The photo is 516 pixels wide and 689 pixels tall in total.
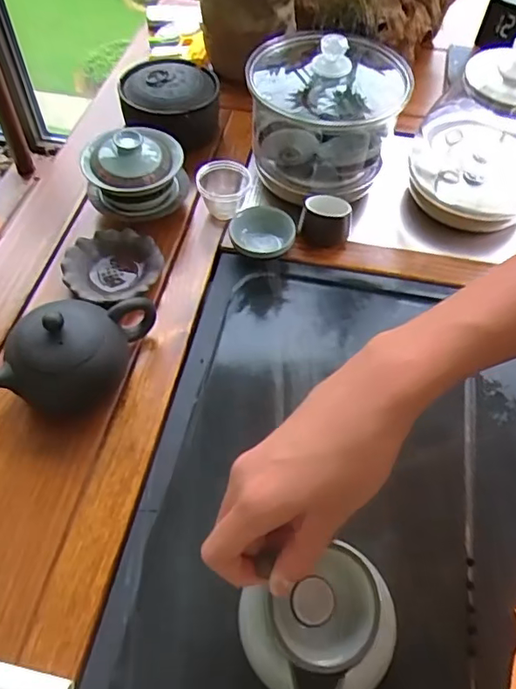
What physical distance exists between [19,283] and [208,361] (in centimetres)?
20.8

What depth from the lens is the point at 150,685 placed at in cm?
35.4

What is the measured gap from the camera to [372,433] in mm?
277

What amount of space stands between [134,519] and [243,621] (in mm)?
108

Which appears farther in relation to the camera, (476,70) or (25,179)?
(25,179)

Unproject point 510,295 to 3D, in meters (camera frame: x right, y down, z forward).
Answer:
(0.132, -0.026, 0.287)

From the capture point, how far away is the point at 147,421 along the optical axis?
0.449 metres

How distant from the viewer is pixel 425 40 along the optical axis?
0.759 metres

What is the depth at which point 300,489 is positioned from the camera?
0.898 ft

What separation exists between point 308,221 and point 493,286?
0.943 feet

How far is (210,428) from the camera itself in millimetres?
453

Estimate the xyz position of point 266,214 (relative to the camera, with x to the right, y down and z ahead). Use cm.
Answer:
(0.8, -13.0, 54.8)

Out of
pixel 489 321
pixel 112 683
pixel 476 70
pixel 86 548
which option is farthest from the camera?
pixel 476 70

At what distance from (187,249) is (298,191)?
0.439 ft

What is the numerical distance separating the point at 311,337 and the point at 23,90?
45.04 inches

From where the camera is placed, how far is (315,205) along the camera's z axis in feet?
1.819

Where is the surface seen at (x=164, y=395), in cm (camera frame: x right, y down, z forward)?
(-7.9, 4.3, 46.3)

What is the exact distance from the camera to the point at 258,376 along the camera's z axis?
0.486 meters

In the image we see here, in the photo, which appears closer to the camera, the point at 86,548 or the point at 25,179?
the point at 86,548

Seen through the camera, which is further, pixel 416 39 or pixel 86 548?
pixel 416 39

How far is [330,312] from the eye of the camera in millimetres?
524

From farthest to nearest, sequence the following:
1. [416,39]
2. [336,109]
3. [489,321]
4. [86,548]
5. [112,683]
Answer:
[416,39], [336,109], [86,548], [112,683], [489,321]

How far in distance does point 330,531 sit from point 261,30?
618 millimetres
